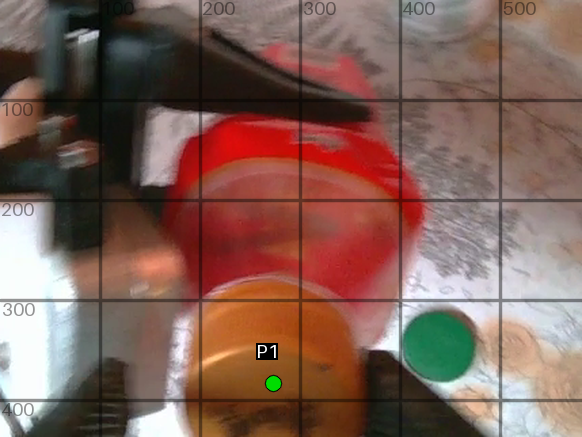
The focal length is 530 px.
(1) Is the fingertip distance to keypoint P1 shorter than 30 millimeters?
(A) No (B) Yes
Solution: B
